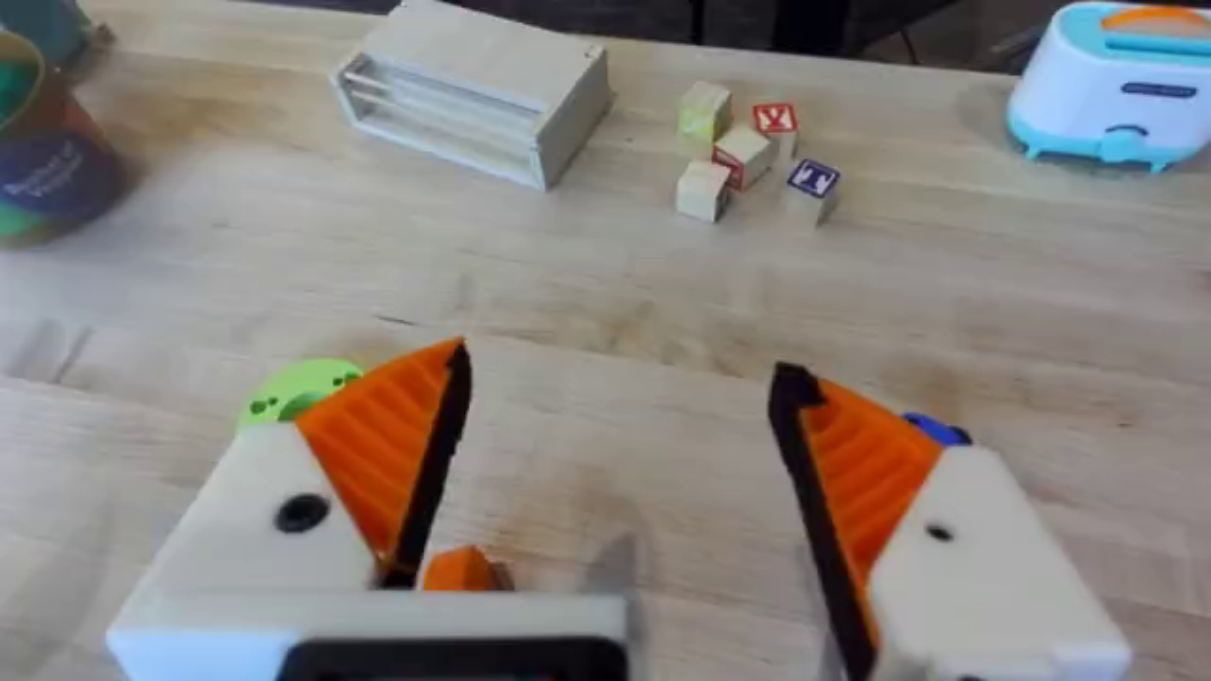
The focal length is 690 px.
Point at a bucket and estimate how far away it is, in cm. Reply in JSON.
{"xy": [61, 171], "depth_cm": 49.4}
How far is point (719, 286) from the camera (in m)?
0.471
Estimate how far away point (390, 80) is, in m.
0.548
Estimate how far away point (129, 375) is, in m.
0.461
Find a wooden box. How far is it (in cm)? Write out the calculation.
Position in the image: (473, 86)
Edge pixels: (359, 52), (594, 124)
Span in pixels = sqrt((594 - 359)**2 + (124 - 52)**2) = 246 px
Actual span ~ 19.2 cm
Distance from the camera = focal length * actual span / span in pixels = 690 * 19.2 / 246 = 53.9 cm
